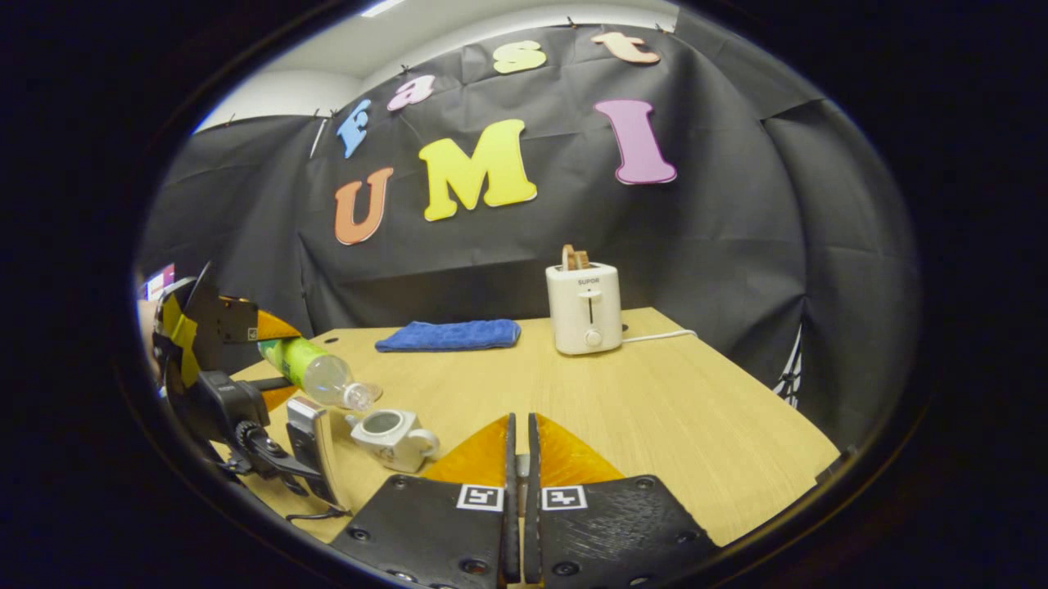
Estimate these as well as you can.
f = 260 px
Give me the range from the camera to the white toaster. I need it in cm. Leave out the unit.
42
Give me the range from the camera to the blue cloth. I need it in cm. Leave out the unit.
58
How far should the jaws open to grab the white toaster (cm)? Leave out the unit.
12
